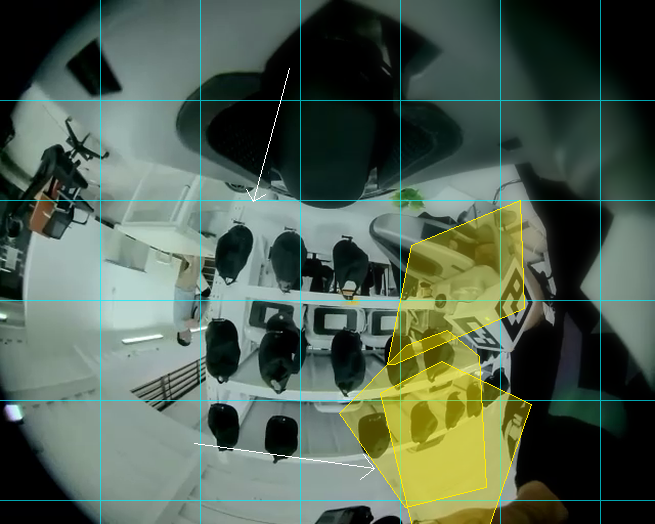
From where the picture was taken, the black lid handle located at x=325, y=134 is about 2.8 inches away.
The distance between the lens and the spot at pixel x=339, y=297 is 25.2 inches.
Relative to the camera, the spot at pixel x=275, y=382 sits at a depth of 19.6 inches.
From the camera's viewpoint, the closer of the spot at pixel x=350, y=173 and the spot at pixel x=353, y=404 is the spot at pixel x=350, y=173.
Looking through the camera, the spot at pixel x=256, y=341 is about 29.3 inches away.
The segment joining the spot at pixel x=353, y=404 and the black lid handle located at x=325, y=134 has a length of 43.1 inches.
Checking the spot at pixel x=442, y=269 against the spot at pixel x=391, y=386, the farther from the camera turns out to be the spot at pixel x=391, y=386.
